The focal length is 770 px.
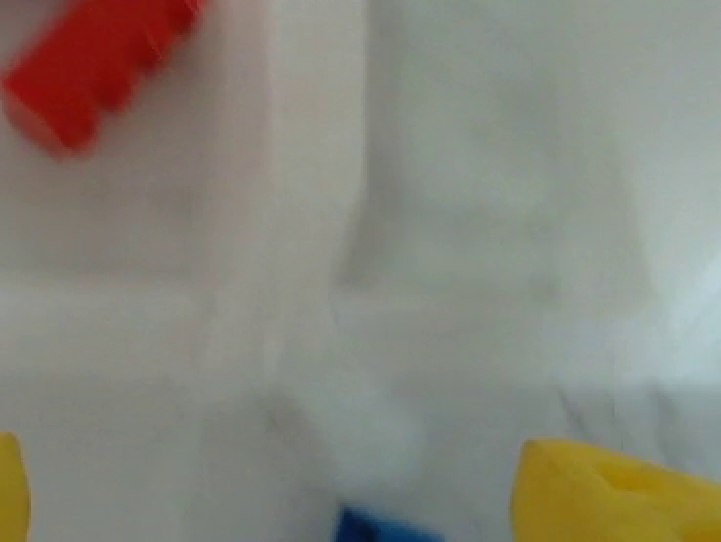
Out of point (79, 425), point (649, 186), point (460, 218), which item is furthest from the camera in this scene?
point (460, 218)

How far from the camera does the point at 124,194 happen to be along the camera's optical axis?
0.216 metres

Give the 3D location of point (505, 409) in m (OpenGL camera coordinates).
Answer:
(0.045, -0.044, -0.254)

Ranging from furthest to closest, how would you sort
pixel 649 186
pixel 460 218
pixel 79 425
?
pixel 460 218
pixel 649 186
pixel 79 425

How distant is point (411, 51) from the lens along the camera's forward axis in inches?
10.07

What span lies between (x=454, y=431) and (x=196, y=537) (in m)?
0.085

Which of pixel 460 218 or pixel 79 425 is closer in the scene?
pixel 79 425

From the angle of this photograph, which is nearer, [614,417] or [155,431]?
[155,431]

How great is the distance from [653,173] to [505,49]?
7.0 centimetres

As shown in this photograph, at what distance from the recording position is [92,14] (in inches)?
7.37

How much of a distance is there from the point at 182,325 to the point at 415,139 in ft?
0.361

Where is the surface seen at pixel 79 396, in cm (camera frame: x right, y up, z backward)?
(-7.9, -3.5, -20.7)

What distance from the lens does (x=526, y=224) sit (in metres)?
0.263

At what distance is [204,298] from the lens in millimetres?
176

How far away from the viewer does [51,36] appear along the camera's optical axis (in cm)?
18.4

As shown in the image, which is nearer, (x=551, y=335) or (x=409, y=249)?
(x=551, y=335)

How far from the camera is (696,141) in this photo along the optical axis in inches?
8.59

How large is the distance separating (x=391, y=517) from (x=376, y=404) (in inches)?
1.33

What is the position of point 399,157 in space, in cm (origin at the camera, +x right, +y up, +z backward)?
(1.2, 3.7, -24.9)

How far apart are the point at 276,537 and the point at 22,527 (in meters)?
0.138

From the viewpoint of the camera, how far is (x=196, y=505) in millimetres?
215

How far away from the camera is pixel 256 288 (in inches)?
6.82

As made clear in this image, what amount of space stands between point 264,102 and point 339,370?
100 millimetres
